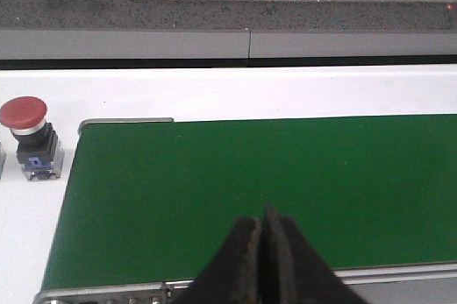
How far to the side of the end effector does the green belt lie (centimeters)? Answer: right by 4.6 cm
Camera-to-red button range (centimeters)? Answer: 36.4 cm
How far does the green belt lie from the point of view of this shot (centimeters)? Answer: 34.8 cm
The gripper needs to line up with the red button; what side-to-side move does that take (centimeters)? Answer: left by 19.5 cm
